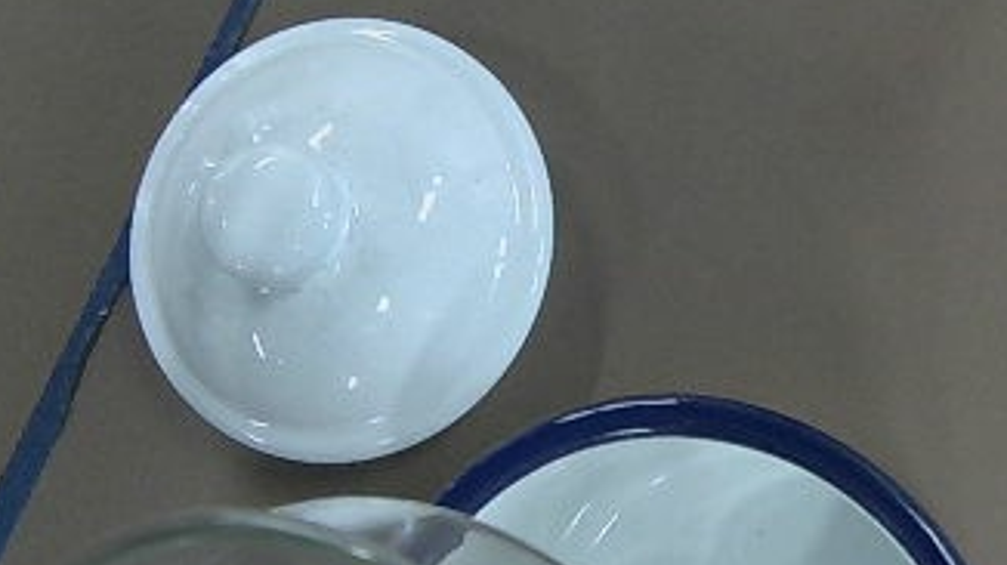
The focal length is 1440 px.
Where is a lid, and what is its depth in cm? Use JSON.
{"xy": [344, 205], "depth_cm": 31.9}
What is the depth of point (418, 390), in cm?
32.8
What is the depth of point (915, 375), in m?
0.327
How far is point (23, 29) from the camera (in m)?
0.384
